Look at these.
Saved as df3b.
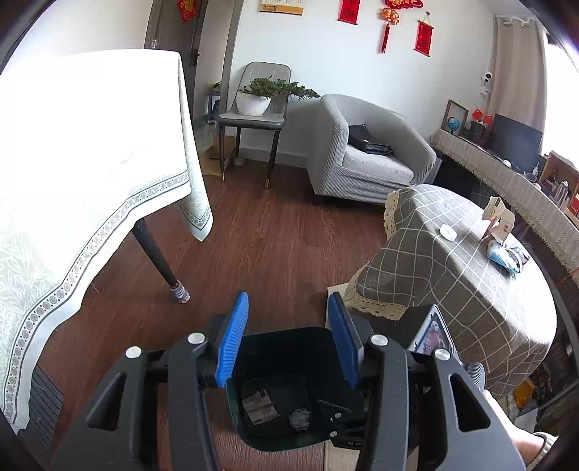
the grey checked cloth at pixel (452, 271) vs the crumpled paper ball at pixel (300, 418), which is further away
The crumpled paper ball
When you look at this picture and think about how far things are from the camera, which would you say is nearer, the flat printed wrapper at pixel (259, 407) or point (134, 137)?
Point (134, 137)
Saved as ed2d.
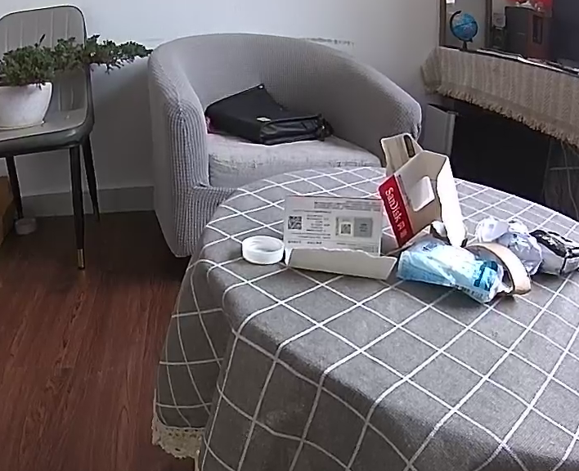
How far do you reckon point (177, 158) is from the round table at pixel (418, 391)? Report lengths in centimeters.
102.3 cm
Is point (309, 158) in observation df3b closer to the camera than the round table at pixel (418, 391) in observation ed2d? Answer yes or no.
No
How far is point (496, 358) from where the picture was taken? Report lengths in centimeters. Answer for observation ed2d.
28.4 cm
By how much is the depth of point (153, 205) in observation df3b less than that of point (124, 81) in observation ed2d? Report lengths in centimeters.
131.8 cm
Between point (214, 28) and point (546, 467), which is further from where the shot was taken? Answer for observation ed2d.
Point (214, 28)
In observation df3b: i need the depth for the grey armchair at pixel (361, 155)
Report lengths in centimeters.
109.6 cm
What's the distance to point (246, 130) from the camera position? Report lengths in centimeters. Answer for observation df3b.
159.9 cm
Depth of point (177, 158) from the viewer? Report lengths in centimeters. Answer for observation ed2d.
118.1 cm
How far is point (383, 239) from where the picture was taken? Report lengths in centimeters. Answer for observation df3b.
116.9 cm
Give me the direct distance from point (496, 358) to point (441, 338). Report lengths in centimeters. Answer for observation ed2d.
3.7 cm
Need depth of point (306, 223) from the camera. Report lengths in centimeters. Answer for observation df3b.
117.0 cm
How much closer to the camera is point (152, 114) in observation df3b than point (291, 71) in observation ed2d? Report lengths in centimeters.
139.1 cm
